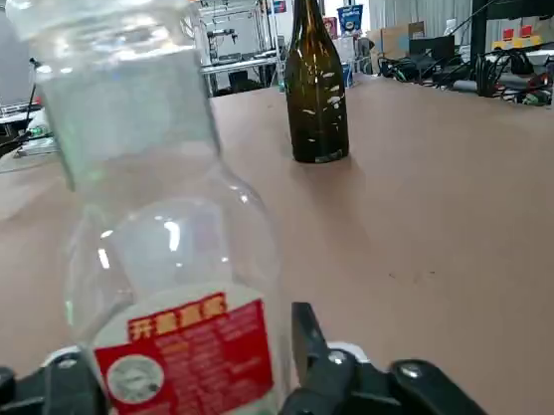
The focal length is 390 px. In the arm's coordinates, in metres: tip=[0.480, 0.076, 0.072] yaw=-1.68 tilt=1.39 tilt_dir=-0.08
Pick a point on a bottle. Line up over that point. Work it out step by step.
Bottle: at (156, 235)
Going straight down, the gripper lands: below the picture
Offset right in the picture ≈ -0.004 m
Offset up in the picture ≈ -0.043 m, ignoring height (the point only appears above the landing spot because of the viewpoint)
Picture right, in the arm's axes = (cos(yaw), sin(yaw)) = (cos(-1.68), sin(-1.68)) = (-0.109, -0.994)
Picture up, in the arm's axes = (-sin(yaw), cos(yaw)) = (0.994, -0.109)
Move = offset right × picture right + offset up × picture up = -0.004 × (-0.109, -0.994) + (-0.043) × (0.994, -0.109) = (-0.042, 0.009) m
New position = tip + move = (0.480, 0.076) + (-0.042, 0.009) = (0.438, 0.085) m
Length of the move = √((-0.042)² + 0.009²) = 0.043 m
Lined up to begin with (within 0.02 m)? 0.043 ≥ 0.02, so no
